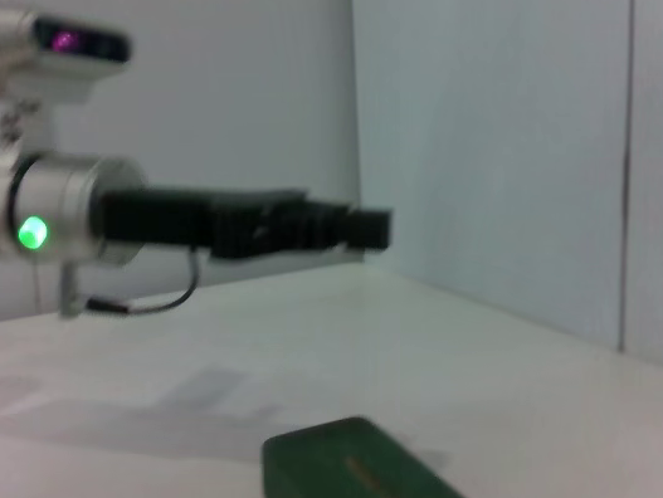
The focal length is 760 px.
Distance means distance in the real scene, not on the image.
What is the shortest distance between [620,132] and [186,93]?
0.447 metres

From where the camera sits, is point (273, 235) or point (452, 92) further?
point (452, 92)

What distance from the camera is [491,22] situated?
2.214ft

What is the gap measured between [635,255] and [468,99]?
0.743ft

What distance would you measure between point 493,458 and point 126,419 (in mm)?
248

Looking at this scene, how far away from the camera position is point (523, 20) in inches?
25.20

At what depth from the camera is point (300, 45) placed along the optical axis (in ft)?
2.846

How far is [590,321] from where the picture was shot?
63.3cm

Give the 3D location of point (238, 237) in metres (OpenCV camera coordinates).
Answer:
(-0.046, -0.006, 0.376)

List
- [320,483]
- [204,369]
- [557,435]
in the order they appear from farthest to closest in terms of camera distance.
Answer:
[204,369] → [557,435] → [320,483]

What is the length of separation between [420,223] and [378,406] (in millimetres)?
320

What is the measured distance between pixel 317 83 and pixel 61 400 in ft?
1.577

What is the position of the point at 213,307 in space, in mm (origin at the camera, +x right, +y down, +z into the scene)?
(-120, 60, 780)

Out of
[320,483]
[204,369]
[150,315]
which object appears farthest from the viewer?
[150,315]

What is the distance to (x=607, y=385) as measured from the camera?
0.563 meters

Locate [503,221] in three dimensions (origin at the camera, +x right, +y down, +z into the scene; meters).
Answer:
(0.160, -0.025, 0.703)

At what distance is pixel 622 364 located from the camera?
0.601 meters

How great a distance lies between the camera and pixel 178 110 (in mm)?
809

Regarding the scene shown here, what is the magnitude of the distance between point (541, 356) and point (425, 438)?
179 mm

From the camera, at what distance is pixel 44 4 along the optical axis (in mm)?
716

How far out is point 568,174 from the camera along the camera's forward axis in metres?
0.625

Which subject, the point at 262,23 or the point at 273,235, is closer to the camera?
the point at 273,235

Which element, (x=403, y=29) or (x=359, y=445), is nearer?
(x=359, y=445)
